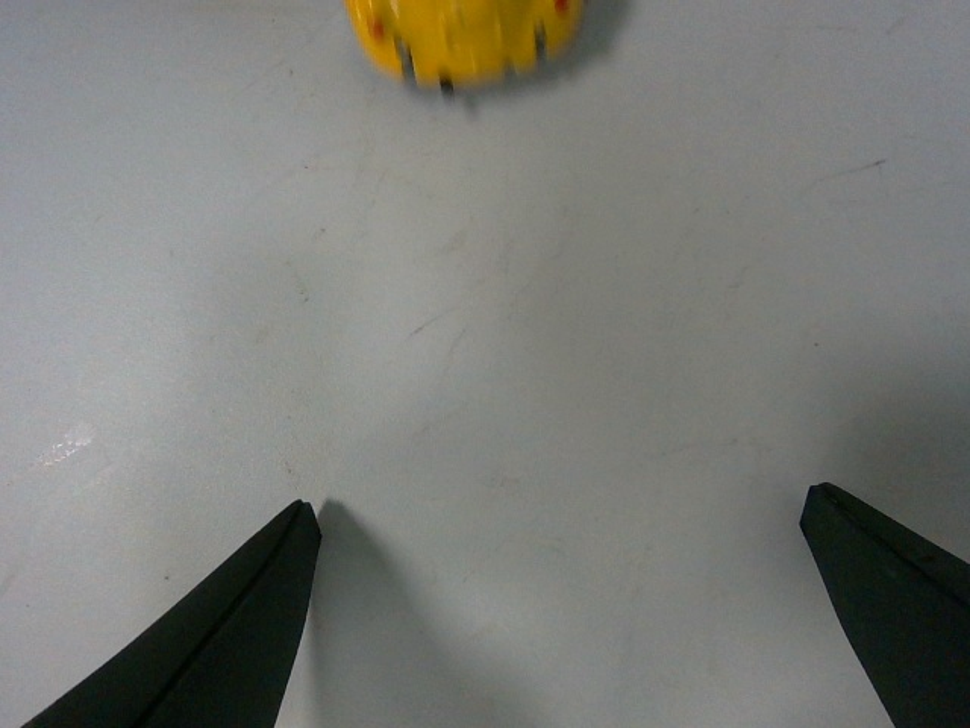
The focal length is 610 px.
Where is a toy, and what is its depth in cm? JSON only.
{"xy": [463, 37], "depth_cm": 10.7}
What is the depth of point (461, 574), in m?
0.105
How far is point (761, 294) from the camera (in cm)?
11.6
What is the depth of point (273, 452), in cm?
10.6
